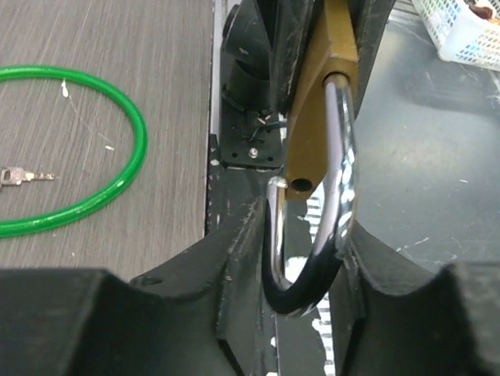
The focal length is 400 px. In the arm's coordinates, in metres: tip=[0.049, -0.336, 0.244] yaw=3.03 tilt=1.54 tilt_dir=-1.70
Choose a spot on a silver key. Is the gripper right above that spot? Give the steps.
Silver key: pixel (14, 176)
Spot straight below the gripper: (290, 205)
Offset right in the picture ≈ -0.187 m
Offset up in the picture ≈ 0.123 m
Picture right, in the arm's axes = (cos(yaw), sin(yaw)) = (cos(3.03), sin(3.03)) = (-0.994, 0.111)
Picture up, in the arm's axes = (-sin(yaw), cos(yaw)) = (-0.111, -0.994)
Move = offset right × picture right + offset up × picture up = -0.187 × (-0.994, 0.111) + 0.123 × (-0.111, -0.994) = (0.172, -0.143) m
New position = tip + move = (0.049, -0.336) + (0.172, -0.143) = (0.221, -0.479) m
Distance to move = √(0.172² + (-0.143)²) = 0.224 m
Lined up (within 0.02 m)? 0.224 ≥ 0.02, so no
